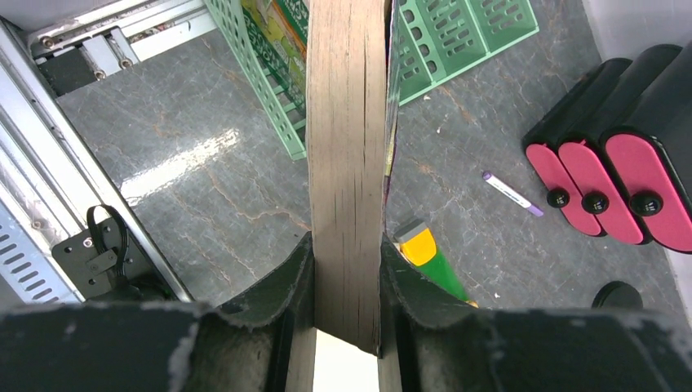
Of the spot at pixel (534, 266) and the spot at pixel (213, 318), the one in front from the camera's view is the spot at pixel (213, 318).
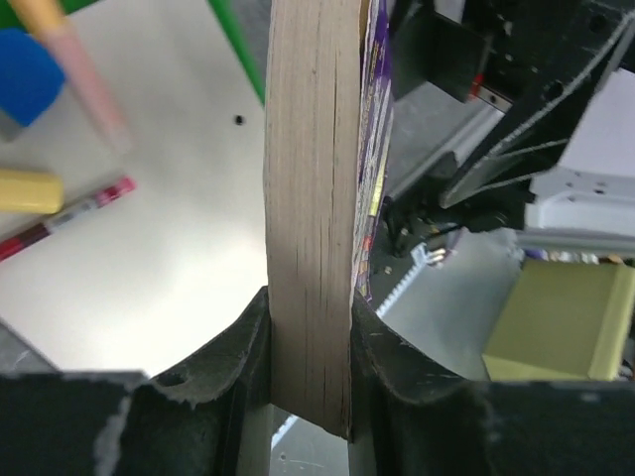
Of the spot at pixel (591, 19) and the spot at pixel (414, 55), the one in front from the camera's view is the spot at pixel (591, 19).
